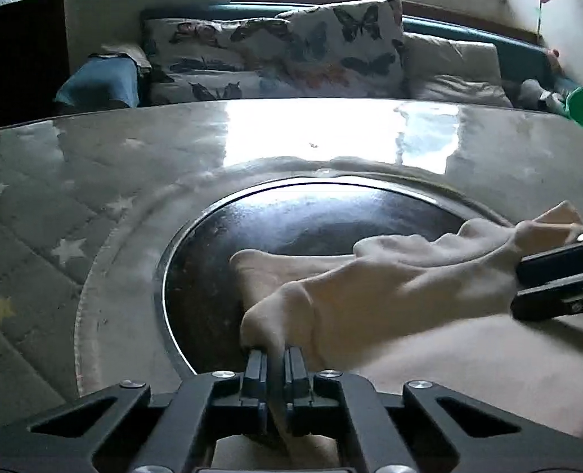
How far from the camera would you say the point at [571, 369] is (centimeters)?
16.4
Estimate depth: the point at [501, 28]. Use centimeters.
229.5
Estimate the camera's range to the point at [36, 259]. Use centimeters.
23.2
